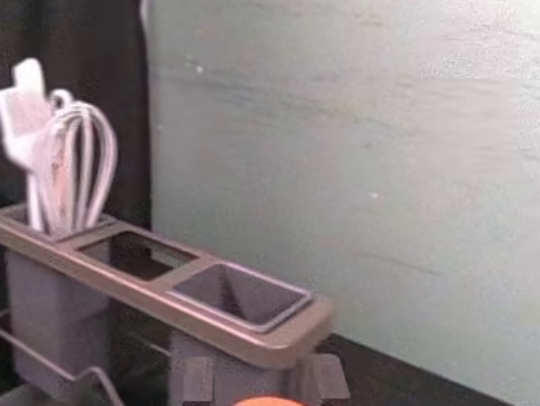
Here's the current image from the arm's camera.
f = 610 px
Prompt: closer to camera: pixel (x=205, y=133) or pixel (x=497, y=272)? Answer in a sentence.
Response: It's pixel (x=497, y=272).

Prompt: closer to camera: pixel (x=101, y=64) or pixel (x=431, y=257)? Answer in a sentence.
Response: It's pixel (x=431, y=257).

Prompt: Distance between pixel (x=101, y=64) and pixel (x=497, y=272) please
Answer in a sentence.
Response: It comes to 67.6 centimeters.

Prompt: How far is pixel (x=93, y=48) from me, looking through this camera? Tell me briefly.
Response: Approximately 96.6 centimeters.

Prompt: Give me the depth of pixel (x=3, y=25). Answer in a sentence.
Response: I'd say 87.2 centimeters.

